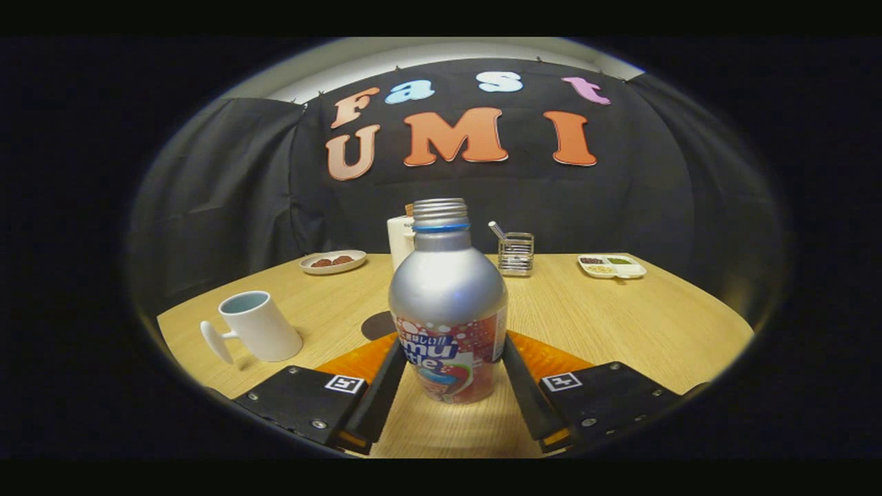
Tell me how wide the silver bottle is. Approximately 6.2 centimetres.
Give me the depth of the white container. Approximately 47.4 centimetres.
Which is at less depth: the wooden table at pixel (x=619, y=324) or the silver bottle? The silver bottle.
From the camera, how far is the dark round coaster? Approximately 30.3 centimetres.
